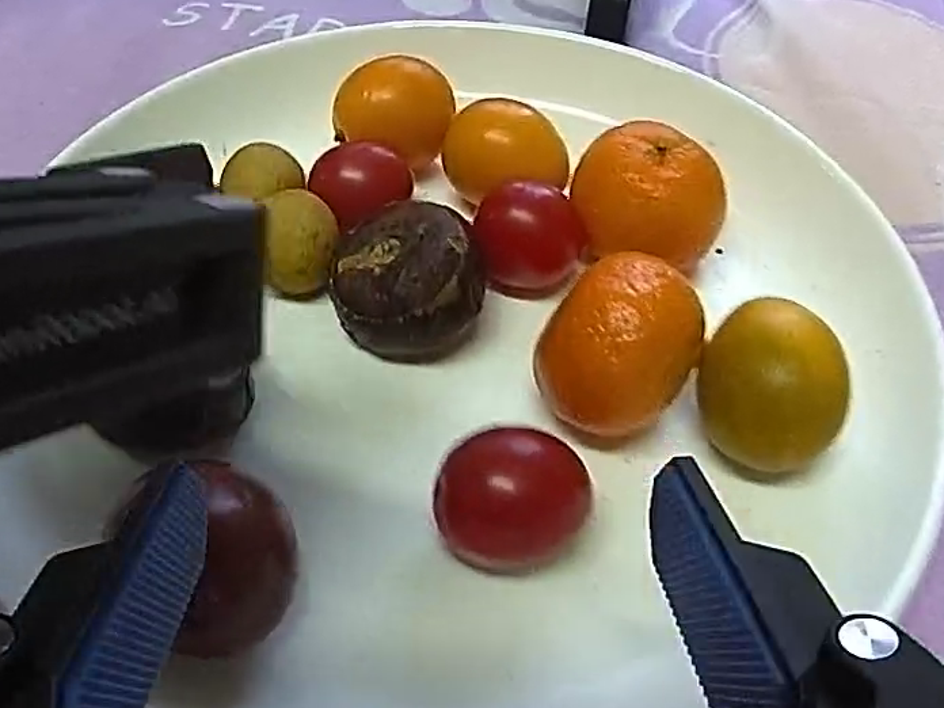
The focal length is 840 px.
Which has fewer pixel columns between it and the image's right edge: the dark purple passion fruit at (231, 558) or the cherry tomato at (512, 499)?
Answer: the cherry tomato
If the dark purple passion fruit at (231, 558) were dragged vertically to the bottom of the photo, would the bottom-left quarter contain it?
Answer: yes
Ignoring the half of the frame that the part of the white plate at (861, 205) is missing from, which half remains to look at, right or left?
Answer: right
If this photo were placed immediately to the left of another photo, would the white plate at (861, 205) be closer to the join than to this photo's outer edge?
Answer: yes
